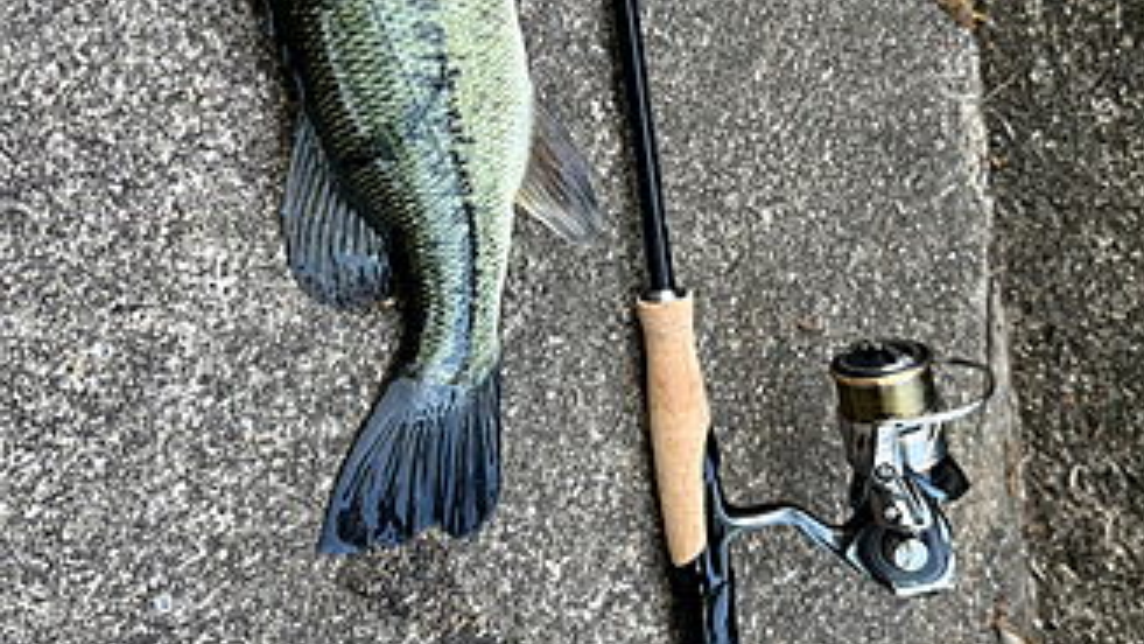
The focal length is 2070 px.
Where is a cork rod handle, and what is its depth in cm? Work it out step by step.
Position in the image: (676, 421)
Edges: (669, 299), (687, 561)
Apparent size = √((687 - 669)² + (561 - 299)²) = 263 px
Real size ≈ 11.0 cm
Depth = focal length × real size / apparent size = 2070 × 11.0 / 263 = 86.6 cm
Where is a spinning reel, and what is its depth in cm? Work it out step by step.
Position in the image: (886, 470)
Edges: (855, 568), (925, 348)
Apparent size = √((925 - 855)² + (568 - 348)²) = 231 px
Real size ≈ 9.9 cm
Depth = focal length × real size / apparent size = 2070 × 9.9 / 231 = 88.7 cm
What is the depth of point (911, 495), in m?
0.891
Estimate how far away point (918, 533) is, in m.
0.885
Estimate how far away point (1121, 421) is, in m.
1.017
